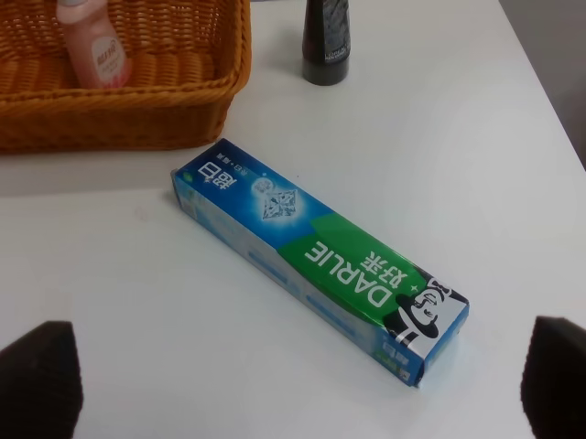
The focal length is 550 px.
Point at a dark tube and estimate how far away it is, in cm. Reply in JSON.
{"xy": [327, 41], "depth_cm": 51.5}
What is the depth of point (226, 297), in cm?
41.7
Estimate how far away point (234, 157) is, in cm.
44.2
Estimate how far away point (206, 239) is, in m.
0.45
